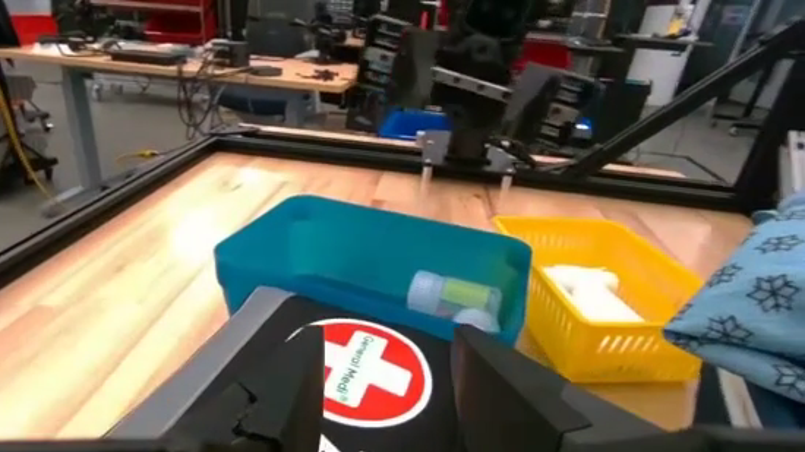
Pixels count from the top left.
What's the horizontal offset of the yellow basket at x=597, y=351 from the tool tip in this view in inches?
right 5.5
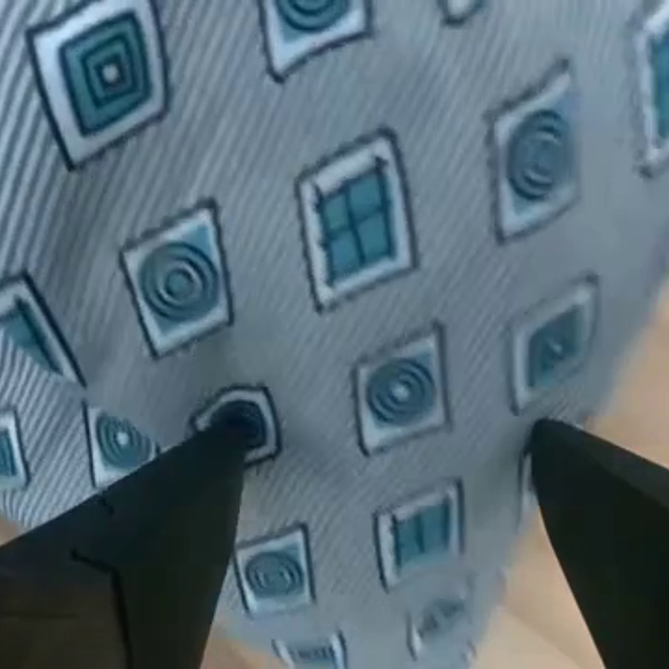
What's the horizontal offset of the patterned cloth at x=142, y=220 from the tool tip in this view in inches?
left 1.5
